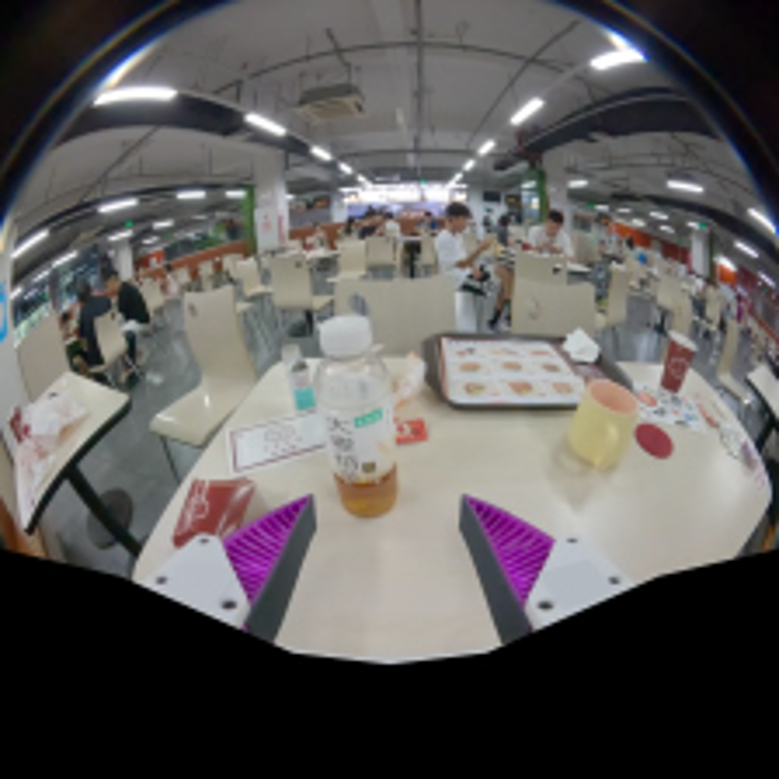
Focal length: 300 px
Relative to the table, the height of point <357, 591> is 0.0 cm.
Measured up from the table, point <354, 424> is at 13.0 cm.
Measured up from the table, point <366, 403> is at 14.8 cm.
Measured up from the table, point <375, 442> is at 10.7 cm.
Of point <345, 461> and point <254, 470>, point <254, 470> is lower.
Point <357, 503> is 2.7 cm above the table.
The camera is 28.3 cm above the table.
